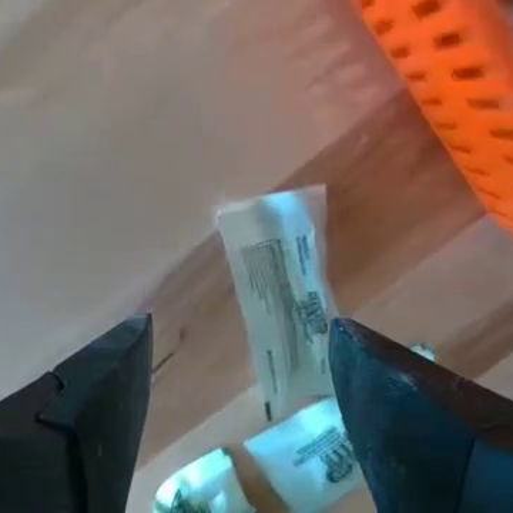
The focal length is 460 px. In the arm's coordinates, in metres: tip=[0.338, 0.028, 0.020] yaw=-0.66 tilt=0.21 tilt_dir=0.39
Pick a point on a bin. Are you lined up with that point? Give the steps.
Bin: at (502, 128)
Going straight down, the gripper lands at: (232, 312)
Error right in the image: about 0.044 m
Error up in the image: about 0.047 m
Image right, in the arm's axes = (cos(yaw), sin(yaw)) = (cos(-0.66), sin(-0.66)) = (0.790, -0.613)
Image up, in the arm's axes = (-sin(yaw), cos(yaw)) = (0.613, 0.790)
Move = error right * image right + error up * image up = 0.044 * (0.790, -0.613) + 0.047 * (0.613, 0.790) = (0.064, 0.010) m
Target = tip + move = (0.338, 0.028) + (0.064, 0.010) = (0.402, 0.038) m
Distance to move = sqrt(0.064^2 + 0.010^2) = 0.065 m
Lined up (within 0.02 m)? 0.065 >= 0.02, so no
